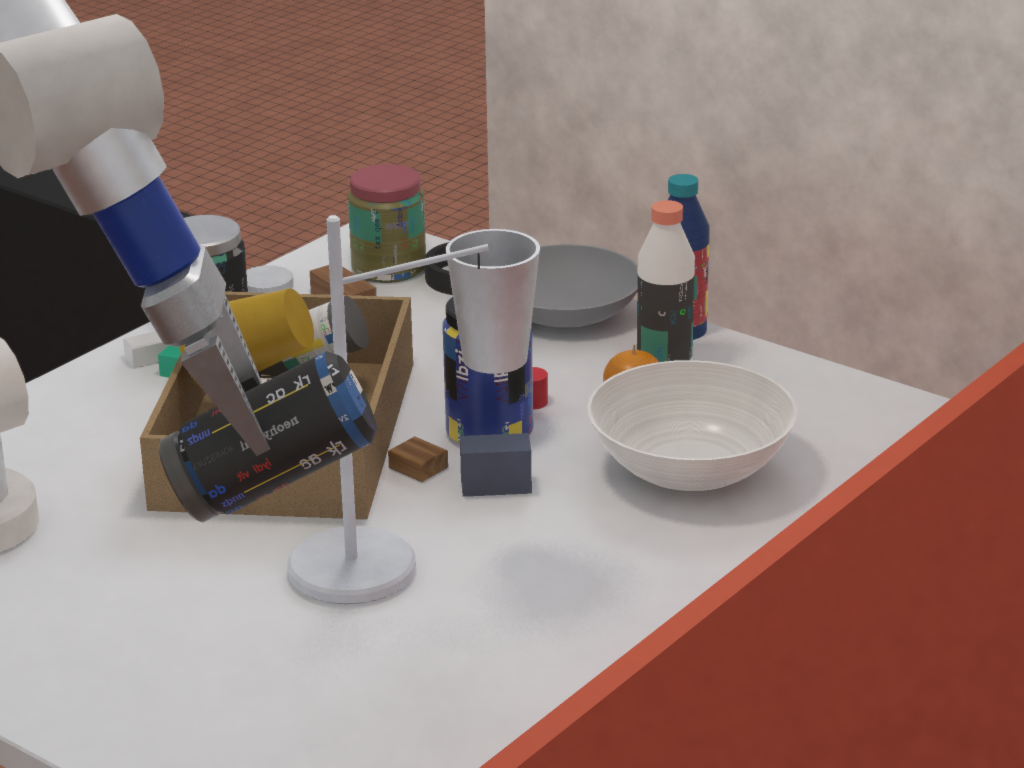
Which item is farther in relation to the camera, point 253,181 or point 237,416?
point 253,181

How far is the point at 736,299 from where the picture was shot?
2712 mm

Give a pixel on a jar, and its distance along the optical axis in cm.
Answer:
(386,220), 249.2 cm

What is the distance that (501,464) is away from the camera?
2120 millimetres

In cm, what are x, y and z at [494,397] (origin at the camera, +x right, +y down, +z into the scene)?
(-1.6, 1.2, 217.4)

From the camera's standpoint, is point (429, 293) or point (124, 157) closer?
point (124, 157)

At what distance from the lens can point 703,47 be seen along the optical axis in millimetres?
2605

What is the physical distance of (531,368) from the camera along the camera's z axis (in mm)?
2195

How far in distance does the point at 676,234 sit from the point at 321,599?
539mm

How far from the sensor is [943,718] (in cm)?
216.2

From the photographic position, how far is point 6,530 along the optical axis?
204.9cm

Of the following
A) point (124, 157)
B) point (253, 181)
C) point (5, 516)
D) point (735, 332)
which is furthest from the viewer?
point (253, 181)

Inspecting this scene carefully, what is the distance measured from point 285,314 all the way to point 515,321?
0.30 meters

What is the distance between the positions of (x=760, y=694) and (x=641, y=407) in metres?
0.44

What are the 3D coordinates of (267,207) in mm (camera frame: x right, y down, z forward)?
(-483, -349, 4667)

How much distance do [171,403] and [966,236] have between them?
2.852 ft

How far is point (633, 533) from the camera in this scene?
2072 millimetres

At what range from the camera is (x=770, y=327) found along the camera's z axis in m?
2.70
